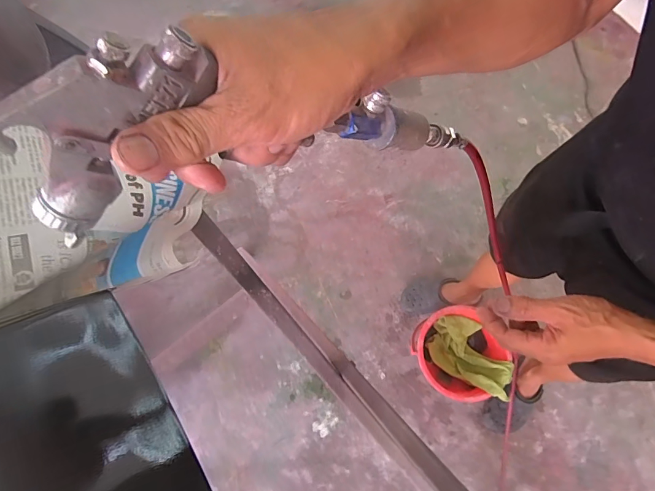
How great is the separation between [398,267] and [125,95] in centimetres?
121.1

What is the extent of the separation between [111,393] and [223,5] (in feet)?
6.450

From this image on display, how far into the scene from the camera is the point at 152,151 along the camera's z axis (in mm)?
184

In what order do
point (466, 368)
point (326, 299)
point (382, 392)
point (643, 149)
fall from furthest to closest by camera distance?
point (326, 299), point (382, 392), point (466, 368), point (643, 149)

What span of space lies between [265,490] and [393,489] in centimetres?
37.9

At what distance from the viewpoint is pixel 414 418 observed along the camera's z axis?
3.799 feet

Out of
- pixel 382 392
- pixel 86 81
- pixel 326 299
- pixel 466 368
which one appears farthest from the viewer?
pixel 326 299

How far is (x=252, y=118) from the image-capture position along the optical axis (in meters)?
0.188

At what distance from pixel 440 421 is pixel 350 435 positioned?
0.283m

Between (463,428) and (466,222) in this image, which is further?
(466,222)

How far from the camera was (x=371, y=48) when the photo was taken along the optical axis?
0.196 meters

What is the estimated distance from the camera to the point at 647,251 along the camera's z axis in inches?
13.33

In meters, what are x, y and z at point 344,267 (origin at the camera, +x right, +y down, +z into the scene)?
(0.066, 0.080, 1.335)

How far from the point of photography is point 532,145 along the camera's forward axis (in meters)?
1.538

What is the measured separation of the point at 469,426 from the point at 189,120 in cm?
124.0

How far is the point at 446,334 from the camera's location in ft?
3.559

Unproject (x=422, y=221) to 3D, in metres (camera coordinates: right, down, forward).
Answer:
(0.357, -0.087, 1.376)

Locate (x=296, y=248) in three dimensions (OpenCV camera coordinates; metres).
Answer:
(-0.107, 0.013, 1.401)

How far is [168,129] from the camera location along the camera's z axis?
7.32 inches

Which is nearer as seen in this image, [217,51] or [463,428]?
[217,51]

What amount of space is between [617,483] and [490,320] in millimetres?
1135

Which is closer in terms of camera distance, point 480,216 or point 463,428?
point 463,428

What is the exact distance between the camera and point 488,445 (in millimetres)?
1114
